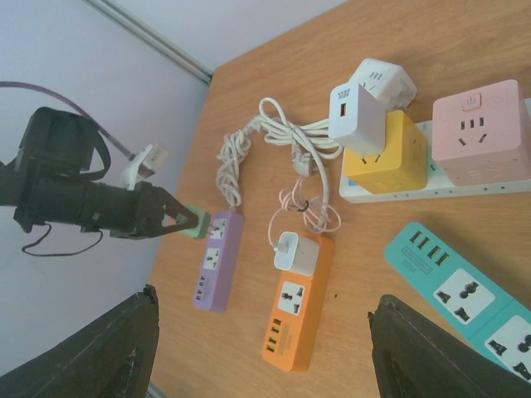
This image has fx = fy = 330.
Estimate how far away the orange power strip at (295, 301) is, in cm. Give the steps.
Physical span: about 5.6 cm
Endpoints: (276, 297), (321, 307)
Span in pixels = sqrt((321 - 276)^2 + (307 - 297)^2) = 46 px
Depth = focal length * physical span / span in pixels = 330 * 5.6 / 46 = 40.2 cm
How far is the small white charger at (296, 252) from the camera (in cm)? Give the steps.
Physical span: about 4.0 cm
Endpoints: (292, 271), (301, 236)
Span in pixels = sqrt((301 - 292)^2 + (271 - 236)^2) = 36 px
Depth = focal length * physical span / span in pixels = 330 * 4.0 / 36 = 36.7 cm
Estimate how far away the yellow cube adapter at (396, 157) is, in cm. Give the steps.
Physical span: about 7.6 cm
Endpoints: (362, 186), (423, 135)
Span in pixels = sqrt((423 - 362)^2 + (186 - 135)^2) = 80 px
Depth = focal length * physical span / span in pixels = 330 * 7.6 / 80 = 31.4 cm
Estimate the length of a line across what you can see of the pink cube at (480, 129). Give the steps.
Physical span: about 8.0 cm
Endpoints: (476, 89), (486, 184)
Span in pixels = sqrt((486 - 476)^2 + (184 - 89)^2) = 96 px
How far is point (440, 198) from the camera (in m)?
0.334
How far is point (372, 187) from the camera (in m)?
0.334
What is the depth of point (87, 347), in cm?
6.1
